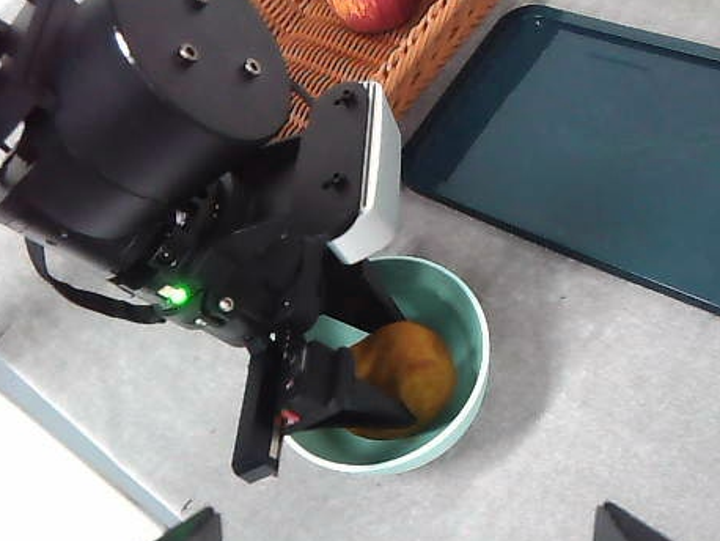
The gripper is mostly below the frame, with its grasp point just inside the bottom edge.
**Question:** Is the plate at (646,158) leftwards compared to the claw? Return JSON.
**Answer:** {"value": false}

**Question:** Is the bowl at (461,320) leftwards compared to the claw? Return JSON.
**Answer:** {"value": false}

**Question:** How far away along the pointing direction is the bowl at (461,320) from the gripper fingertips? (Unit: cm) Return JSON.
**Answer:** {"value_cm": 25.9}

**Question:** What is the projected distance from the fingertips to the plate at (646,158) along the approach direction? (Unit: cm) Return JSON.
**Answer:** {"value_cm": 33.0}

